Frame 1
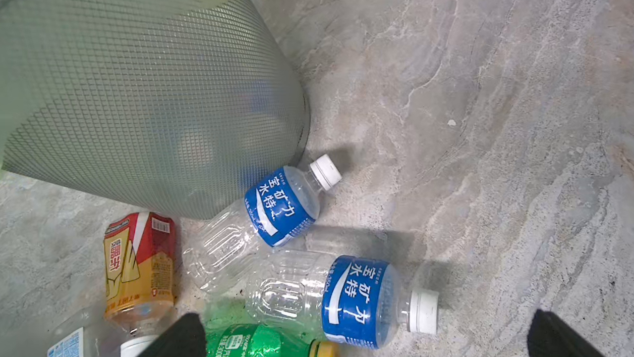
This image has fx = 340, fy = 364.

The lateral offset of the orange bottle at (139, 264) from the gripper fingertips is 22.1 centimetres left.
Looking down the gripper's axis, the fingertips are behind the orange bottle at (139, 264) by 19.1 centimetres.
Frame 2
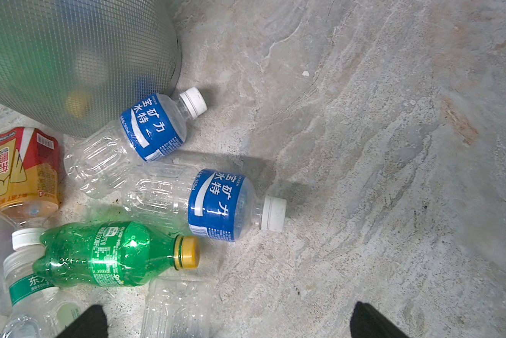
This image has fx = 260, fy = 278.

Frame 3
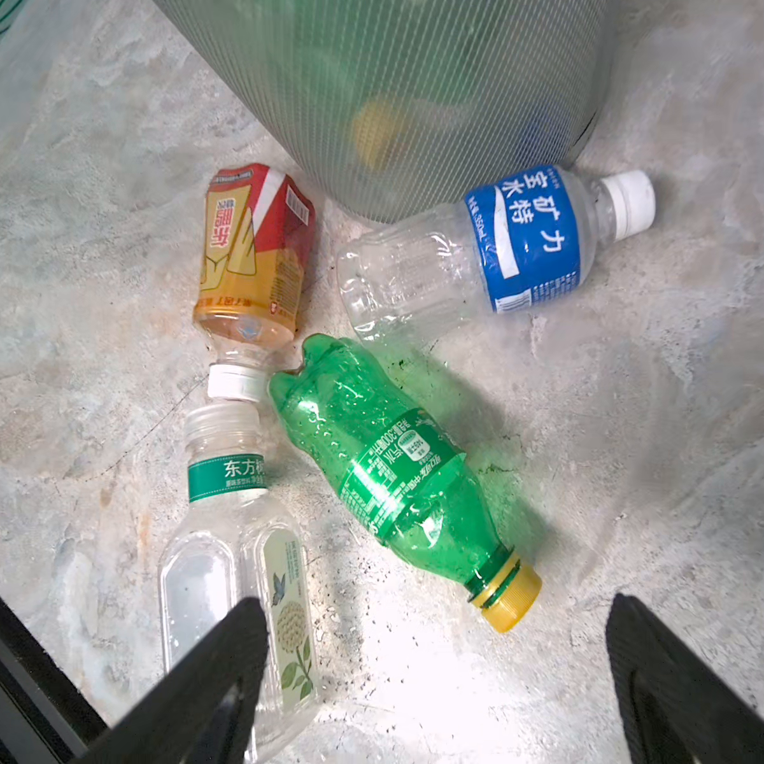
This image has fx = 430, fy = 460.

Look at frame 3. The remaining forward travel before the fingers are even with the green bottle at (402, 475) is 9.0 centimetres.
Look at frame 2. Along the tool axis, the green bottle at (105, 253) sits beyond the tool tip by 12.1 centimetres.
